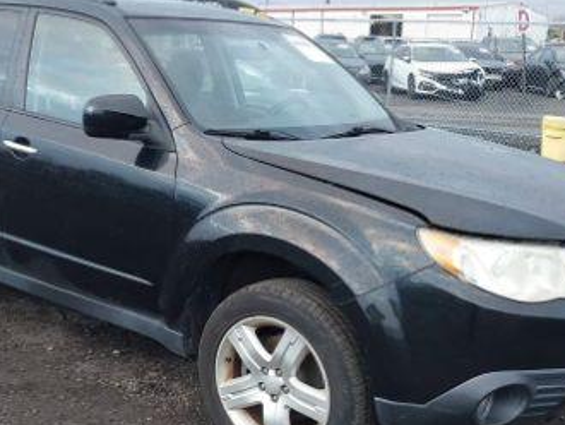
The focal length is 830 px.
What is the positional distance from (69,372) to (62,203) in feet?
2.78

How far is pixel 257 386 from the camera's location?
10.2 feet

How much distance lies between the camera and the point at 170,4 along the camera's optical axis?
165 inches

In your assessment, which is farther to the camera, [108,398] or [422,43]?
[422,43]

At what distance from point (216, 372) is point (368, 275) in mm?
792

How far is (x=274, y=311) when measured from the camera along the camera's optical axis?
2973mm

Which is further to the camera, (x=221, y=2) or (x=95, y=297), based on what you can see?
(x=221, y=2)

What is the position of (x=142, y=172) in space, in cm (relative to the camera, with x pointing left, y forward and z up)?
(58, 338, 17)

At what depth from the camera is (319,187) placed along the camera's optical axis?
9.89 ft

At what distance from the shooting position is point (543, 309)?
2727 mm

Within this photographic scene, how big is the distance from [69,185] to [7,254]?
64 cm

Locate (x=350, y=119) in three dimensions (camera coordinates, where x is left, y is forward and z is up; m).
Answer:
(-0.31, 3.95, 0.44)

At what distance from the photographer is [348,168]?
3078mm

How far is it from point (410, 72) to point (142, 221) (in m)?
13.6

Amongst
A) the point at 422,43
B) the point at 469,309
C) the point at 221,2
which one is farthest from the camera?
the point at 422,43

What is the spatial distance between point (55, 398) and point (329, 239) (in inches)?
61.5

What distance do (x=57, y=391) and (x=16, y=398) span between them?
0.62 ft

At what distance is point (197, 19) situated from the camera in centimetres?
402

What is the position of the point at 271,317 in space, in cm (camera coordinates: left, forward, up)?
(4, 300, -38)

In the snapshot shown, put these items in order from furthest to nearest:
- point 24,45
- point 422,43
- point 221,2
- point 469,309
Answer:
point 422,43
point 221,2
point 24,45
point 469,309

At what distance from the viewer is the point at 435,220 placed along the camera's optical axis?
2792 mm

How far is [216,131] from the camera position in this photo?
3.38 metres

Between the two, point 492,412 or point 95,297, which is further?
point 95,297
